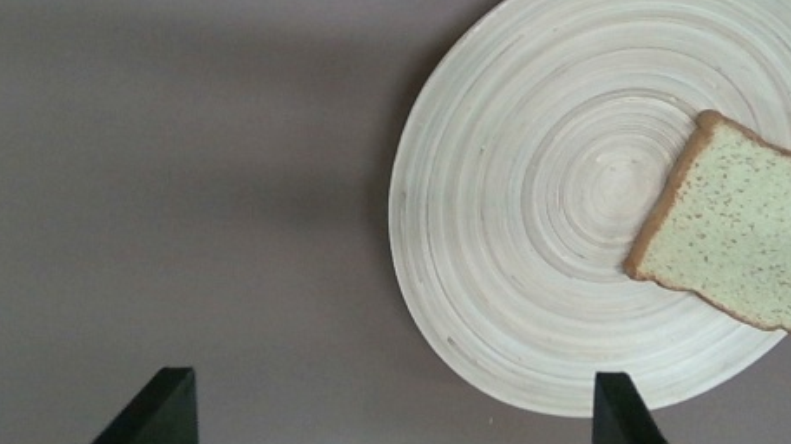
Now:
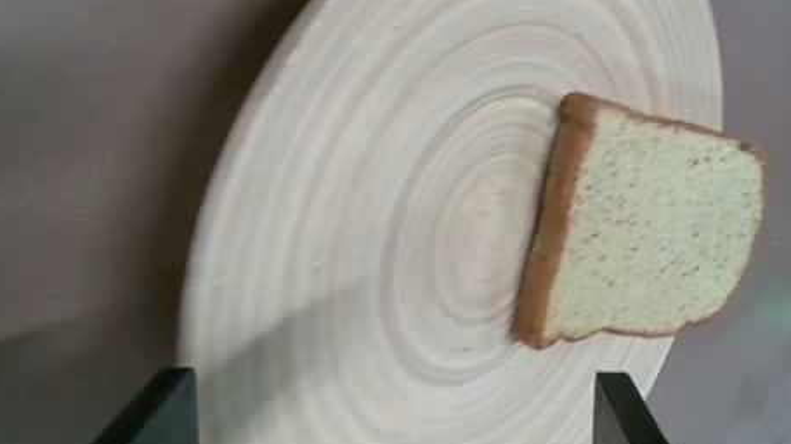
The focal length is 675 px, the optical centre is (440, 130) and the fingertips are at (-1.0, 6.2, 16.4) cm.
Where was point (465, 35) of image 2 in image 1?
[612, 45]
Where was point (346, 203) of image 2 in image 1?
[508, 120]
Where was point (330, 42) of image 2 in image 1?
[502, 27]
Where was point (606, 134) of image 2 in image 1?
[722, 144]
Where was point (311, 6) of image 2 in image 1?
[493, 7]
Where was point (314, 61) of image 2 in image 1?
[490, 35]
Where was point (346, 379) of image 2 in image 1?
[487, 225]
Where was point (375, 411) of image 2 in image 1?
[502, 256]
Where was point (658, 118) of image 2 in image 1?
[777, 147]
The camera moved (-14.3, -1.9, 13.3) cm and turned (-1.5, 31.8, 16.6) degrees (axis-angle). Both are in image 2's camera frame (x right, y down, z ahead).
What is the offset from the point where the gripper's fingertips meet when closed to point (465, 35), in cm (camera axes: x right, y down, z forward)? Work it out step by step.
Match in image 1: (612, 45)
Lens distortion: small
Without the rotation = (612, 45) rotated by (1.5, -31.8, -16.6) degrees = (196, 34)
Disparity in x = 196 - 465 = -269 px
Pixels from centre = 196 - 440 = -244 px
Depth = (focal length * move right - pixels from centre * move ahead) / disparity = (675 * (-14.3) - (-244) * 13.3) / (-269) = (-9652.5 - (-3245.2)) / (-269) = -6407.3 / (-269) = 23.8 cm
Right of the camera = (x - centre x) * depth / focal length = (465 - 440) * 23.8 / 675 = 0.9 cm
Down from the camera = (y - centre y) * depth / focal length = (35 - 130) * 23.8 / 675 = -3.3 cm
Offset = (right, down, depth) - fingertips = (0.9, -3.3, 23.8) - (-1.0, 6.2, 16.4) = (1.9, -9.5, 7.4) cm
Would closing now pinch that exact spot? no
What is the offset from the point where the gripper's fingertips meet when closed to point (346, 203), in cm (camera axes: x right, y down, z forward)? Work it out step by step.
Match in image 1: (508, 120)
Lens distortion: small
Without the rotation = (508, 120) rotated by (1.5, -31.8, -16.6) degrees = (106, 138)
Disparity in x = 106 - 346 = -240 px
Pixels from centre = 106 - 440 = -334 px
Depth = (focal length * move right - pixels from centre * move ahead) / disparity = (675 * (-14.3) - (-334) * 13.3) / (-240) = (-9652.5 - (-4442.2)) / (-240) = -5210.3 / (-240) = 21.7 cm
Right of the camera = (x - centre x) * depth / focal length = (346 - 440) * 21.7 / 675 = -3.0 cm
Down from the camera = (y - centre y) * depth / focal length = (203 - 130) * 21.7 / 675 = 2.3 cm
Offset = (right, down, depth) - fingertips = (-3.0, 2.3, 21.7) - (-1.0, 6.2, 16.4) = (-2.0, -3.9, 5.3) cm
Would closing now pinch that exact spot? no
